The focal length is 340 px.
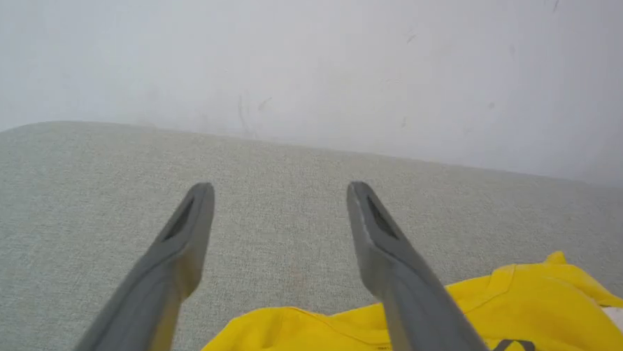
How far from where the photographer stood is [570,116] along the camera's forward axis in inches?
21.85

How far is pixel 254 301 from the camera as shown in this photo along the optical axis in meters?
0.23

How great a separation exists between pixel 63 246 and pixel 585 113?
2.342ft

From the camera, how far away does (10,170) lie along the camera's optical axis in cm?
31.9

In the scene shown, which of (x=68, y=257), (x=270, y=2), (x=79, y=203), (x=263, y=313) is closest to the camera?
(x=263, y=313)

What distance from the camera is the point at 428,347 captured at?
63 millimetres

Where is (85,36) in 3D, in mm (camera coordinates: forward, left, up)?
(499, 350, 215)

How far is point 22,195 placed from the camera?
0.29 m

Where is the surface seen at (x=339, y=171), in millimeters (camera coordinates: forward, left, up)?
(393, -31, 4)

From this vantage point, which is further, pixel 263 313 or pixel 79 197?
pixel 79 197

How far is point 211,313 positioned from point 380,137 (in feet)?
1.43

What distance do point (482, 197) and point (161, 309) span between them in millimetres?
389

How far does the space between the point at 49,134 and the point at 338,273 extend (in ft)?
1.26

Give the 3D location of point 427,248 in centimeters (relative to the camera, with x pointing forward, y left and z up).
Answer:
(30.0, -9.9, -6.3)

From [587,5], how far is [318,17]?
0.37 metres

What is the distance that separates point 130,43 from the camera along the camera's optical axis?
1.653 feet

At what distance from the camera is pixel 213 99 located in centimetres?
55.3

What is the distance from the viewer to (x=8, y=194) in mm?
289

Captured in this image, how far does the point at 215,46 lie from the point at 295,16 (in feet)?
0.43

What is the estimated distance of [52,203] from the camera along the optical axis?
0.935 ft

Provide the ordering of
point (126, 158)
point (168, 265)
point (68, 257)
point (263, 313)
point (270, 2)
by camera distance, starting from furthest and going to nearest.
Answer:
point (270, 2) > point (126, 158) > point (68, 257) > point (263, 313) > point (168, 265)

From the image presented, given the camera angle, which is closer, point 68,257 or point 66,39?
point 68,257
